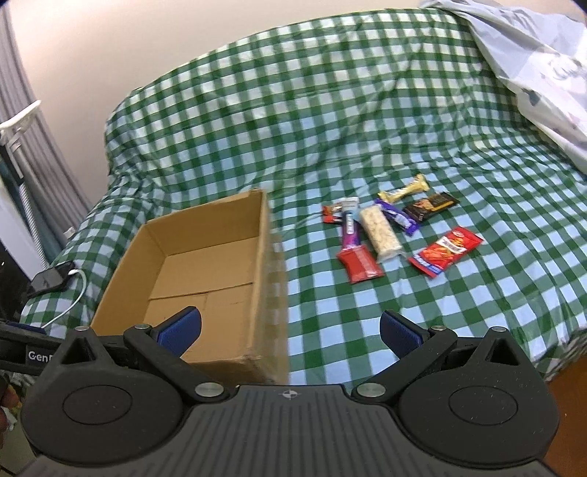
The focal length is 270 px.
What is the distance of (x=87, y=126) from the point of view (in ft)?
2.532

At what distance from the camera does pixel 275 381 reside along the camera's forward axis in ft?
0.941

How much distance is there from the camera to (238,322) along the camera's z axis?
0.395m

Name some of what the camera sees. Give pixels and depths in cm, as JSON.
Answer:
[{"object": "purple bar", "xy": [350, 229], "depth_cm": 50.1}, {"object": "gold bar", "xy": [404, 189], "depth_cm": 52.6}, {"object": "red chip packet", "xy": [446, 251], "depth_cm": 39.6}, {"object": "dark chocolate packet", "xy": [431, 206], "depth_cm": 47.1}, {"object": "pale puffed-rice bar", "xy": [380, 233], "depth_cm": 44.8}, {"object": "red wrapper", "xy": [360, 262], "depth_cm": 44.0}]

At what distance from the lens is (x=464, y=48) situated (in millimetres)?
538

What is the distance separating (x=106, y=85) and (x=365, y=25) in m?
0.873

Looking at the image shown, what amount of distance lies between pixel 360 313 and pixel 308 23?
71.1 cm

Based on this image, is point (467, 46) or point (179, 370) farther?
point (467, 46)

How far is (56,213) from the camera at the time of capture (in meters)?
0.713

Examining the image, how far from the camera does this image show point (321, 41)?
1.868ft

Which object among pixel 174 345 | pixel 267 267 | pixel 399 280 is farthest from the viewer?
pixel 399 280

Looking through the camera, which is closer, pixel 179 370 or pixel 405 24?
pixel 179 370

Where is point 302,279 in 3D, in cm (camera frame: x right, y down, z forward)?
(1.9, 5.8, 46.3)

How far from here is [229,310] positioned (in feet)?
1.372

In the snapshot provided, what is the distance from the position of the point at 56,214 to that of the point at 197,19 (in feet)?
2.683

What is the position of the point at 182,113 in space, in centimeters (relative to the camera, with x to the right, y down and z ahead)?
(-29.7, -36.3, 65.1)

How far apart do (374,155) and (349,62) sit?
0.861 ft

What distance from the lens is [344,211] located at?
0.543m
